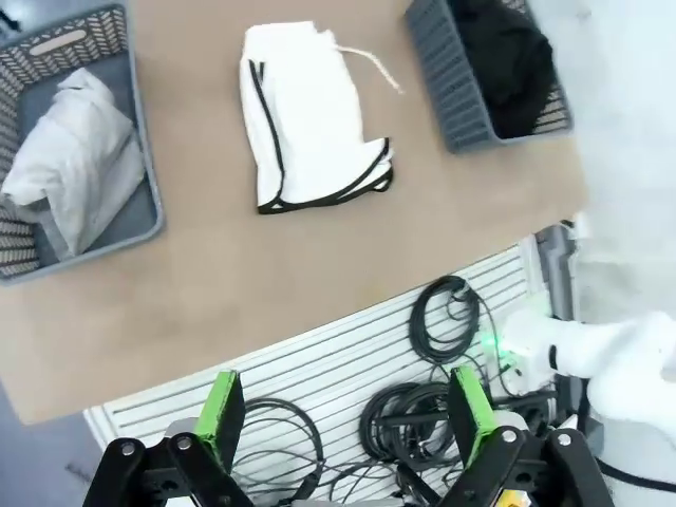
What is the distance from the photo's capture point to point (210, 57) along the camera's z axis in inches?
19.29

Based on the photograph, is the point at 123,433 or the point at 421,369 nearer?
the point at 123,433

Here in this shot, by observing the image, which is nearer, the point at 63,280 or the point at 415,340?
the point at 63,280

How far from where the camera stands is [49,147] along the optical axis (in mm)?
324

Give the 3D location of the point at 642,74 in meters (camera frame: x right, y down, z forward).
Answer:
(1.324, -0.781, 1.130)

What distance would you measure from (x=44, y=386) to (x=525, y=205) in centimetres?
87.5

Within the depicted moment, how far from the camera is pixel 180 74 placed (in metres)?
0.477

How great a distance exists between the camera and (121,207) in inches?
17.89

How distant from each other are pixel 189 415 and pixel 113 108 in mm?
525

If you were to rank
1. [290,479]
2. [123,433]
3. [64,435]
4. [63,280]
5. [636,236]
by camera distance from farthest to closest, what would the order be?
[636,236]
[64,435]
[290,479]
[123,433]
[63,280]

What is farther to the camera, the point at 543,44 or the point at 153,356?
the point at 543,44

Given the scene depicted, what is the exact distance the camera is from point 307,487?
0.599 meters

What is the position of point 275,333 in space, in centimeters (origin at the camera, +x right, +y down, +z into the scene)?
(-8.8, 11.1, 52.7)

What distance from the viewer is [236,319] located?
509 millimetres

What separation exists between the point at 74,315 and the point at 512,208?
746 mm

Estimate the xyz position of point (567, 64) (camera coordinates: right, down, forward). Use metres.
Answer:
(1.158, -0.954, 1.506)

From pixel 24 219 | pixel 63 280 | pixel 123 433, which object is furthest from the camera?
pixel 123 433

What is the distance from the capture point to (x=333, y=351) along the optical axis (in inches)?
27.64

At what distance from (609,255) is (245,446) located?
186.1 centimetres

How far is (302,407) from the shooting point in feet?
2.248

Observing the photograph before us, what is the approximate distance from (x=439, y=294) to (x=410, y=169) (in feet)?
0.981

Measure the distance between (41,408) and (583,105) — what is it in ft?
7.258

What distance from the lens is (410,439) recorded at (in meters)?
0.731
